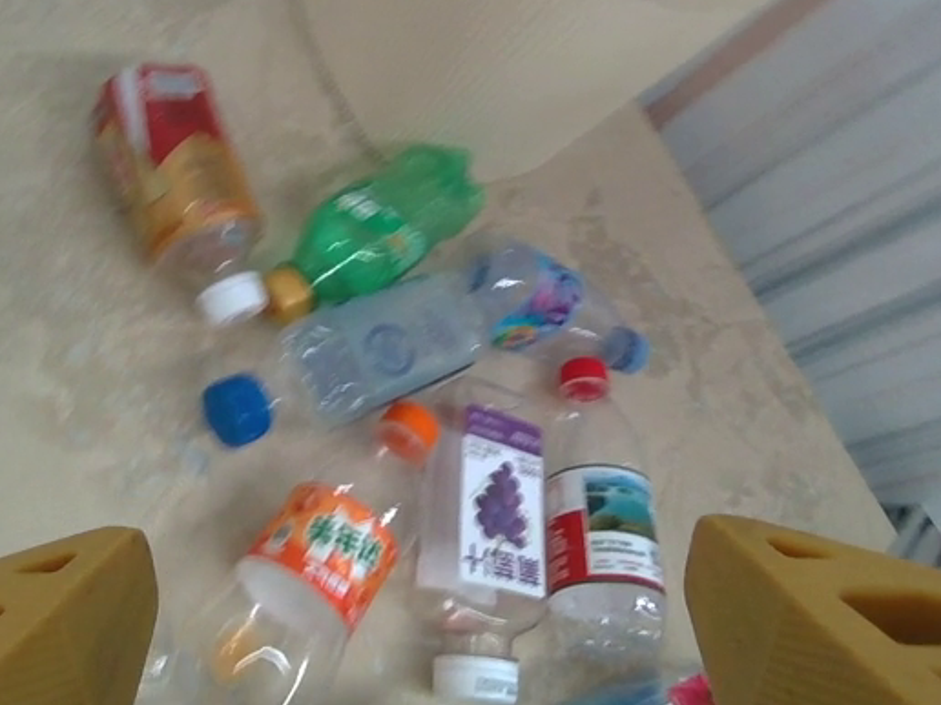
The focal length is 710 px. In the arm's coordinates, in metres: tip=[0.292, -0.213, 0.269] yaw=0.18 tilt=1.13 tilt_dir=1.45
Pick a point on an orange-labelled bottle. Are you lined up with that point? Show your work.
Orange-labelled bottle: at (316, 552)
Where the gripper would land if lowered vertically: (71, 684)
Offset right in the image ≈ 0.073 m
Offset up in the image ≈ 0.048 m
Image right, in the arm's axes = (cos(yaw), sin(yaw)) = (cos(0.18), sin(0.18)) = (0.984, 0.179)
Image up, in the arm's axes = (-sin(yaw), cos(yaw)) = (-0.179, 0.984)
Move = offset right × image right + offset up × image up = 0.073 × (0.984, 0.179) + 0.048 × (-0.179, 0.984) = (0.063, 0.060) m
Goal = tip + move = (0.292, -0.213) + (0.063, 0.060) = (0.355, -0.153) m
Length of the move = √(0.063² + 0.060²) = 0.087 m
Lined up (within 0.02 m)? 0.087 ≥ 0.02, so no
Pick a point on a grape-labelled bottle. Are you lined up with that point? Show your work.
Grape-labelled bottle: at (498, 518)
Where the gripper would land if lowered vertically: (71, 684)
Offset right in the image ≈ 0.181 m
Offset up in the image ≈ 0.082 m
Image right, in the arm's axes = (cos(yaw), sin(yaw)) = (cos(0.18), sin(0.18)) = (0.984, 0.179)
Image up, in the arm's axes = (-sin(yaw), cos(yaw)) = (-0.179, 0.984)
Move = offset right × image right + offset up × image up = 0.181 × (0.984, 0.179) + 0.082 × (-0.179, 0.984) = (0.163, 0.113) m
Goal = tip + move = (0.292, -0.213) + (0.163, 0.113) = (0.455, -0.100) m
Length of the move = √(0.163² + 0.113²) = 0.198 m
Lined up (within 0.02 m)? 0.198 ≥ 0.02, so no
